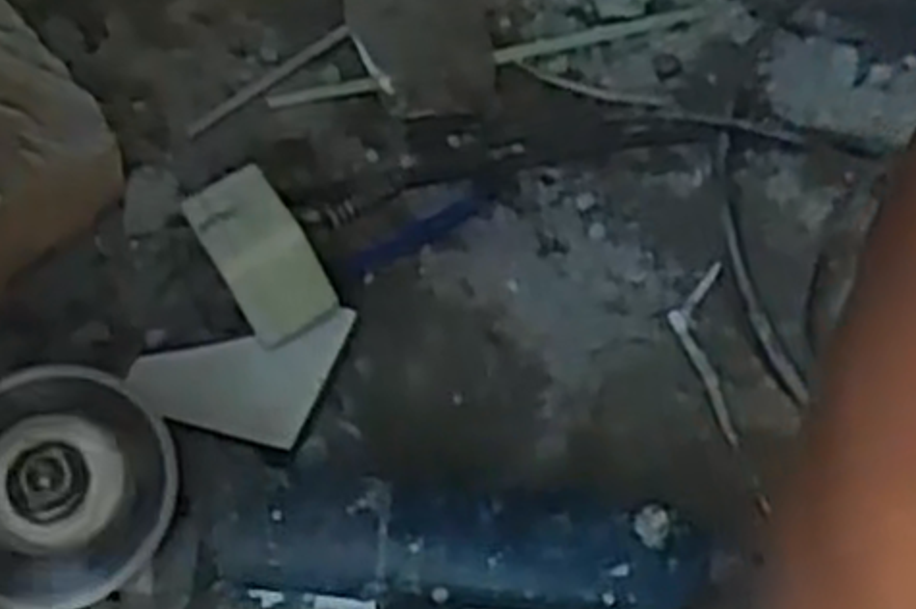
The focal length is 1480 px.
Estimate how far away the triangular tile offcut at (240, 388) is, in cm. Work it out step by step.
Edge pixels: (124, 384), (352, 329)
Physical size ≈ 10.6 cm
Size in the image = √((352 - 124)² + (384 - 329)²) = 235 px
Distance from the camera = focal length × physical size / size in the image = 1480 × 10.6 / 235 = 66.8 cm
